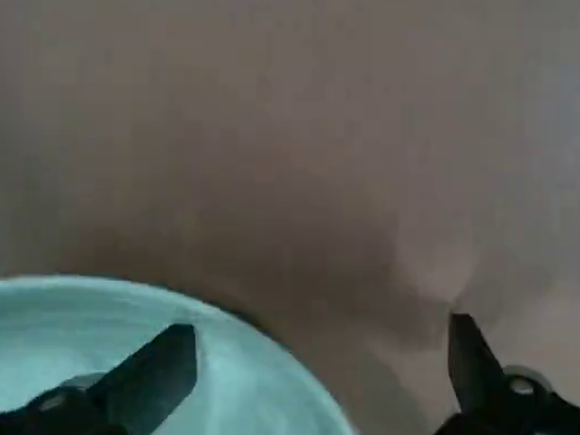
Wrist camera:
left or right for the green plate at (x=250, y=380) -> left
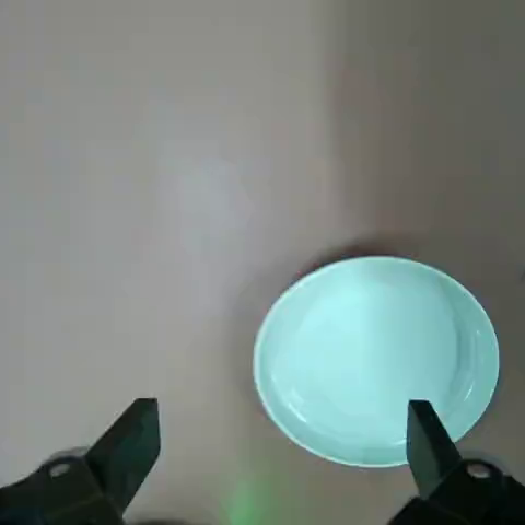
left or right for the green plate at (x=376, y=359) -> right
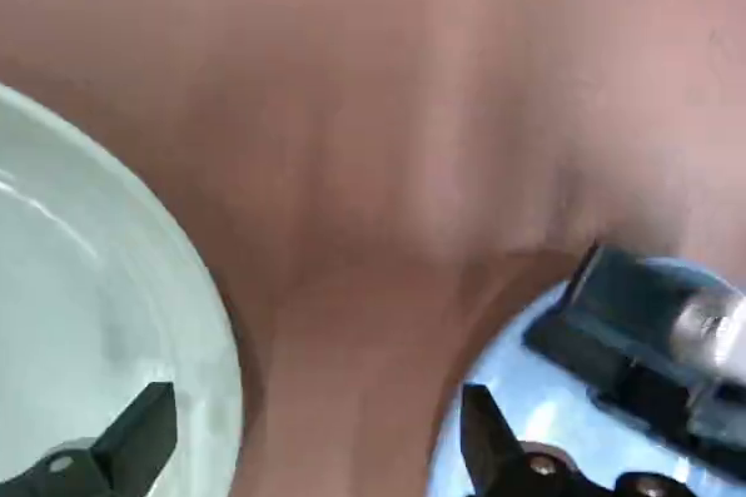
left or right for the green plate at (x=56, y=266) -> left
